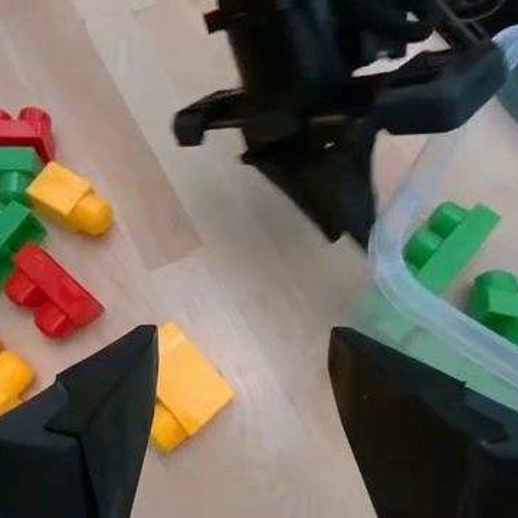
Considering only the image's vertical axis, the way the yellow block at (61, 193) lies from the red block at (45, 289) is up.
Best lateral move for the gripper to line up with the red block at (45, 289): left.
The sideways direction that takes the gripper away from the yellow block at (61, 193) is right.
